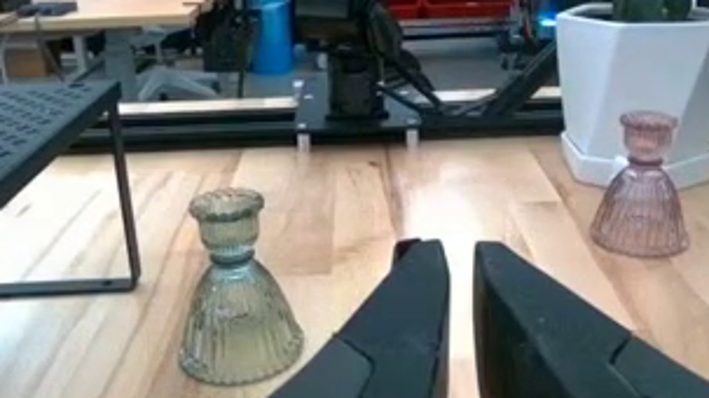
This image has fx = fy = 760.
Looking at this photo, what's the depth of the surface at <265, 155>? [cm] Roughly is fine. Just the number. 75
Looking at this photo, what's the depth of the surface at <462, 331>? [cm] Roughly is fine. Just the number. 44
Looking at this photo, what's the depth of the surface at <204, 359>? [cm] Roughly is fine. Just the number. 42
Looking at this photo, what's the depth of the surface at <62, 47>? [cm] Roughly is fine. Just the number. 266
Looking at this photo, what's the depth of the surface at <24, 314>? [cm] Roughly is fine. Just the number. 49
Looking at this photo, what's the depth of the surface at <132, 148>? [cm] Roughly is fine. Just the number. 79
